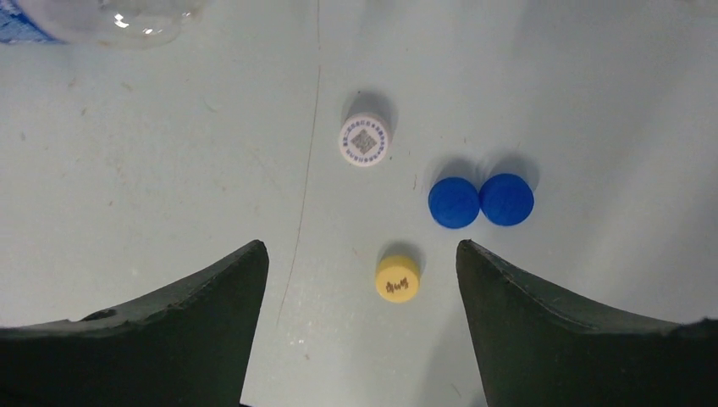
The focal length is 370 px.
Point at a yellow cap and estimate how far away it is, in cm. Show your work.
Position in the image: (397, 278)
Opposite edges: (397, 255), (397, 303)
Apparent size = 303 − 255 = 48 px
True size ≈ 3.2 cm
Depth = focal length × true size ÷ apparent size = 370 × 3.2 ÷ 48 = 24.7 cm
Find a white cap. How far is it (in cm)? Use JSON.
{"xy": [364, 140], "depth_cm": 20.8}
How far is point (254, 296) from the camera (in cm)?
13.4
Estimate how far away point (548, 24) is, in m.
0.188
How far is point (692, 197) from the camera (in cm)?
21.1
